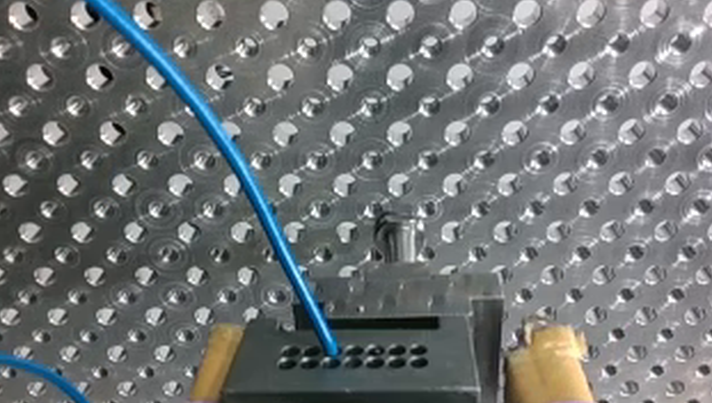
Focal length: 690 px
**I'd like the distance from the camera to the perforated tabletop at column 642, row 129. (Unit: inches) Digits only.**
9.3

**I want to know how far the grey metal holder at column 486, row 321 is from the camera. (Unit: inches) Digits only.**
5.1

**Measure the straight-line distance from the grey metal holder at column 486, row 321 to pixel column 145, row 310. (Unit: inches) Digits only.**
7.5

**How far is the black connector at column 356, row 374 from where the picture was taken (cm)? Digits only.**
11.2

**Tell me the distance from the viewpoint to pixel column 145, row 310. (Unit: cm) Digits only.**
28.3

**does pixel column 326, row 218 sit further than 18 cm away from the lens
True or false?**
True

